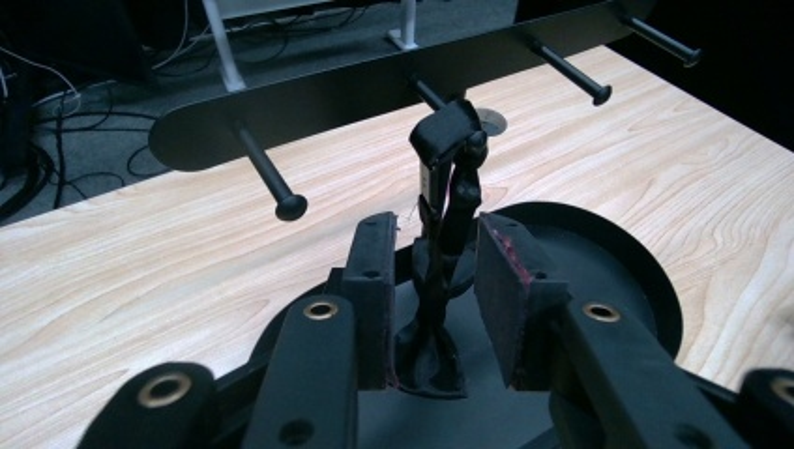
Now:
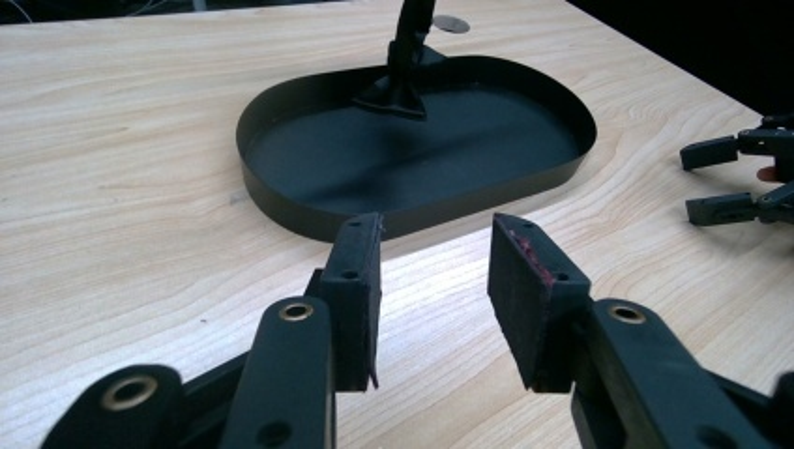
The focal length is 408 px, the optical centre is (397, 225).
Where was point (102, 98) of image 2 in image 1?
[100, 324]
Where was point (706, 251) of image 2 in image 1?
out of view
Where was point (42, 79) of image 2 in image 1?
[40, 304]
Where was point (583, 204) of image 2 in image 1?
hidden
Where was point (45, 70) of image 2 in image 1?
[44, 289]
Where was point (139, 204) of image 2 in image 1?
out of view
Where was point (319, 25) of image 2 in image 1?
[333, 154]
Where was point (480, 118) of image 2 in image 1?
hidden
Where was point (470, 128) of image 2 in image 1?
hidden
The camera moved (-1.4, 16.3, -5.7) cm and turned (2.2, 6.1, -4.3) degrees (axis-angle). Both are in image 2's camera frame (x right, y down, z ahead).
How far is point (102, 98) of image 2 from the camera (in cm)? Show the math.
Match in image 1: (100, 324)
Lens distortion: small
Without the rotation = (100, 324) rotated by (-2.2, -6.1, 4.3) degrees = (16, 324)
Shift in y = 324 − 98 = 226 px
Pixels from centre = 324 − 225 = 99 px
Depth = (focal length × move down − pixels from centre × move ahead) ÷ shift = (408 × 16.3 − 99 × (-5.7)) ÷ 226 = (6650.4 − (-564.3)) ÷ 226 = 7214.7 ÷ 226 = 31.9 cm
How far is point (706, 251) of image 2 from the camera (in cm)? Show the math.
Match in image 1: out of view, so can't triangulate
Estimated depth ≈ 30.9 cm
